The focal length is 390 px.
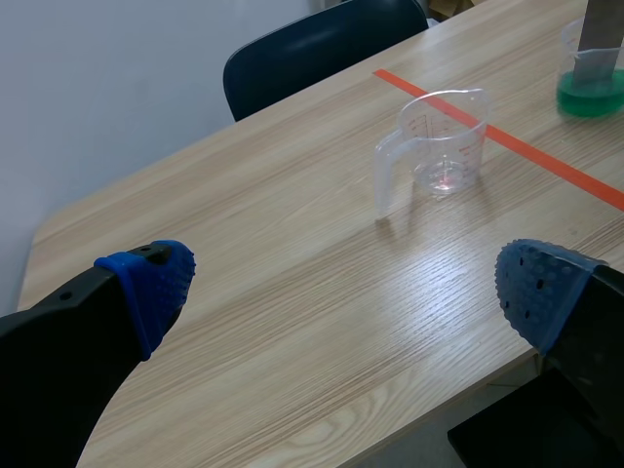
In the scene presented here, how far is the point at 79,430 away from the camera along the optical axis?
0.072 metres

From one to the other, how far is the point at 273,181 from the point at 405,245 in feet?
0.749

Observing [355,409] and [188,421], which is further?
[188,421]

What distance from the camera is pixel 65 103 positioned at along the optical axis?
707 millimetres

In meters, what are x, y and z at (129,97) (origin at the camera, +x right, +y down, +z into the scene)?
(-0.413, -0.322, 0.844)

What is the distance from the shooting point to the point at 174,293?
0.098 meters

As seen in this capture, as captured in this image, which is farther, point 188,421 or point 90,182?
point 90,182

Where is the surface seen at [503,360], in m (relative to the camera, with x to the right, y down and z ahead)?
(0.144, 0.091, 0.291)

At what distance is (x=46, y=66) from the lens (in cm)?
67.6

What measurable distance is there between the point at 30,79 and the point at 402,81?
0.634m

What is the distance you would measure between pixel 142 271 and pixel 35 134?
0.748 metres

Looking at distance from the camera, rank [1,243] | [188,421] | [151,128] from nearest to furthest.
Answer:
[188,421]
[1,243]
[151,128]

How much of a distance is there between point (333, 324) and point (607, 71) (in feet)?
1.290

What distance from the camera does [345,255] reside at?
1.346 feet

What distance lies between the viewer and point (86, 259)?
0.542 meters

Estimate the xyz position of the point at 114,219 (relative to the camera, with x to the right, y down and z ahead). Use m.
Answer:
(-0.314, -0.034, 0.595)

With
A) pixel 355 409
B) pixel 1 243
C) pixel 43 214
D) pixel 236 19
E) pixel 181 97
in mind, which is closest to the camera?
pixel 355 409

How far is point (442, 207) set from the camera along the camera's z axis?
0.418 m

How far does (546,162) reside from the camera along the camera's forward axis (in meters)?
0.418

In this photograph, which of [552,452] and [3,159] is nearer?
[552,452]

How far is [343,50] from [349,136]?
0.321 m

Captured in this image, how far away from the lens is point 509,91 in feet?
1.740

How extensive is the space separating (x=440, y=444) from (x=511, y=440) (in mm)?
381
